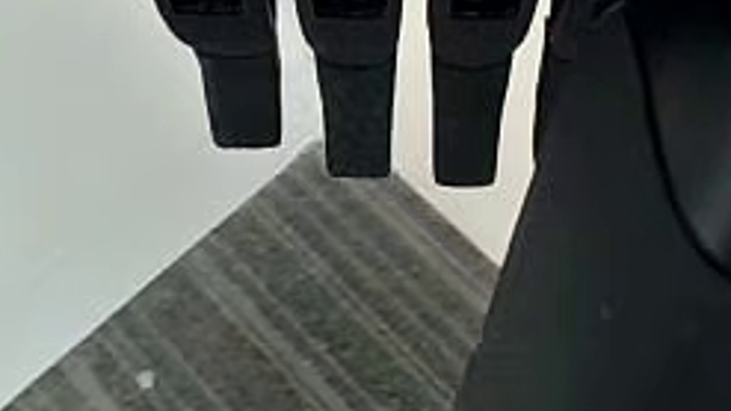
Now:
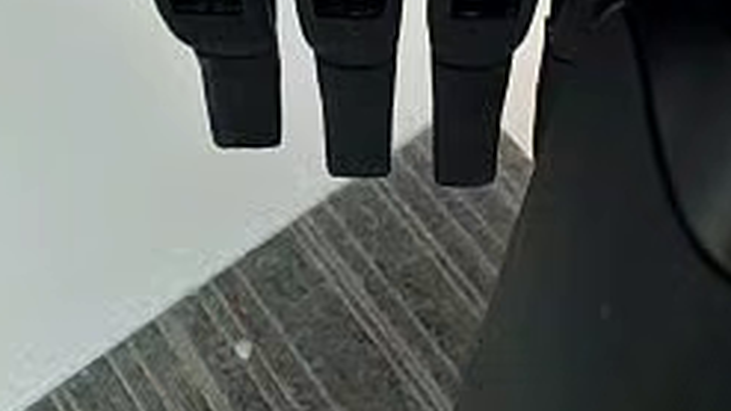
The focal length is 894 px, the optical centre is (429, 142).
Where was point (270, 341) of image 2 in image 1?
[171, 369]
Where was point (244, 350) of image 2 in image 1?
[146, 380]
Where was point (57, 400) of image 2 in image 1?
out of view
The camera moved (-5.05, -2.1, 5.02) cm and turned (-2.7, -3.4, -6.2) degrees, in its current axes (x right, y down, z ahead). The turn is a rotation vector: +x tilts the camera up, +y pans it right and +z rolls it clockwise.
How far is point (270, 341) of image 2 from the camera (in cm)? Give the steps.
In image 1: (171, 369)
Lens distortion: small
With the camera's turn undone = (171, 369) rotated by (2.7, 3.4, 6.2) degrees = (210, 296)
Parallax in x = 210 − 270 = -60 px
Pixels from centre = 210 − 429 = -219 px
Depth = (focal length × move right − pixels from centre × move ahead) ÷ parallax = (894 × (-5.05) − (-219) × 5.02) ÷ (-60) = (-4514.7 − (-1099.38)) ÷ (-60) = -3415.32 ÷ (-60) = 56.9 cm
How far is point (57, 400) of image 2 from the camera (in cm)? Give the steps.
In image 1: out of view, so can't triangulate
Depth by eye ≈ 58.2 cm
